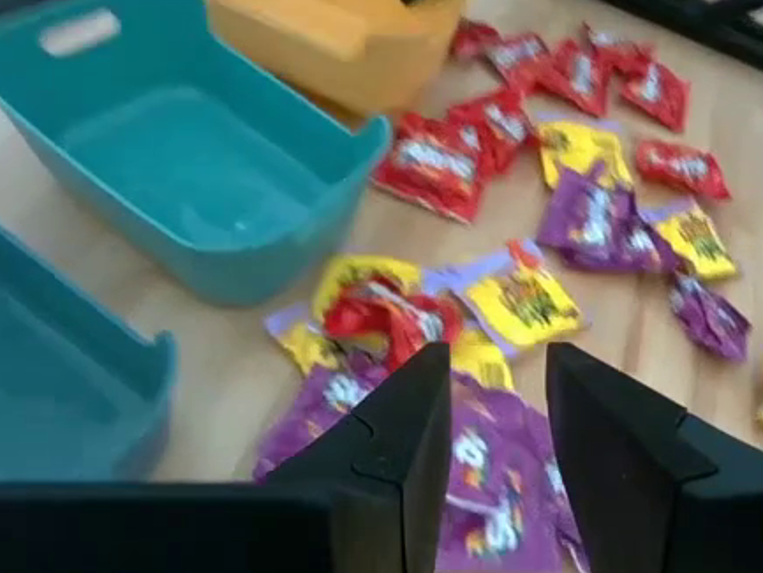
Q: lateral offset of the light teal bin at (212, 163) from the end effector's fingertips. Left by 17.4 cm
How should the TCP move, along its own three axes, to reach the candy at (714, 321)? Right by 17.0 cm; down by 11.2 cm; forward by 26.5 cm
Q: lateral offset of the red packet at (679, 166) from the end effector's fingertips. Right by 18.1 cm
